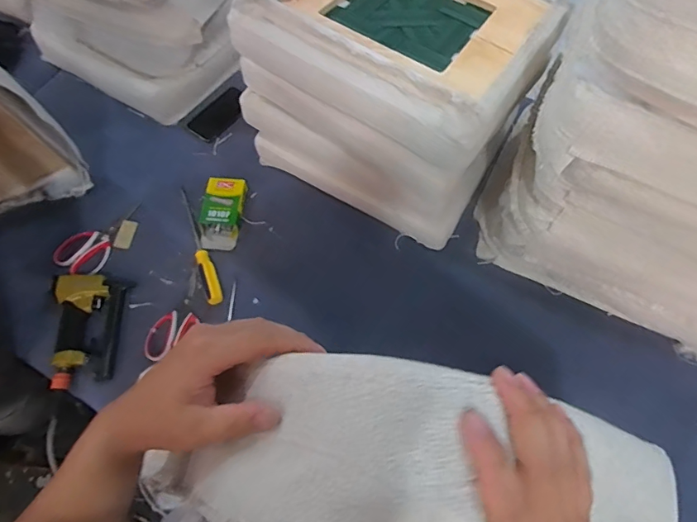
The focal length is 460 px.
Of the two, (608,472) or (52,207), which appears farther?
(52,207)

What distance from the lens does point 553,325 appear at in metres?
0.913

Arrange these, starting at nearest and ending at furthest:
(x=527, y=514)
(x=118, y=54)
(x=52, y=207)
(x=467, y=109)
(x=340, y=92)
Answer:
1. (x=527, y=514)
2. (x=467, y=109)
3. (x=340, y=92)
4. (x=52, y=207)
5. (x=118, y=54)

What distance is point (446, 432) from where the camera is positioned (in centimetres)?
24.1

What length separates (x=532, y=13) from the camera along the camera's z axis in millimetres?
799

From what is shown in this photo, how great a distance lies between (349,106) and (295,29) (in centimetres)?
14.4

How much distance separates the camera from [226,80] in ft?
3.867

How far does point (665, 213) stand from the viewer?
583 millimetres

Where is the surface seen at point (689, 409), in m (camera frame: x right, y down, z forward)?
(0.604, 0.262, 0.821)

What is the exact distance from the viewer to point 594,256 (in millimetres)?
725

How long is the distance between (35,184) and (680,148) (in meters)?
1.092

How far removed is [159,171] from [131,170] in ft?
0.215

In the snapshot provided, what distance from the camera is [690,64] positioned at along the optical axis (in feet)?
1.390

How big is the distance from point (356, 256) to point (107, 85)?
76.4 cm

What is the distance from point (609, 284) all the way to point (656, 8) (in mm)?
474

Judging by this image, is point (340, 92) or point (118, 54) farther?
point (118, 54)

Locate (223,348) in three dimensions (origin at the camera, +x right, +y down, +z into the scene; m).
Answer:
(-0.092, 0.065, 0.344)

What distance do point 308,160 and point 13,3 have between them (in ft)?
3.391

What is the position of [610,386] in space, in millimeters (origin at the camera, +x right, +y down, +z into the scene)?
(486, 234, 860)

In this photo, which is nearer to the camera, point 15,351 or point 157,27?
point 15,351

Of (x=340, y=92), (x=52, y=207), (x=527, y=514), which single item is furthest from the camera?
(x=52, y=207)

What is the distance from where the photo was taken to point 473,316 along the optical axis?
94.4cm

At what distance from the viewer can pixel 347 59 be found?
0.720 m
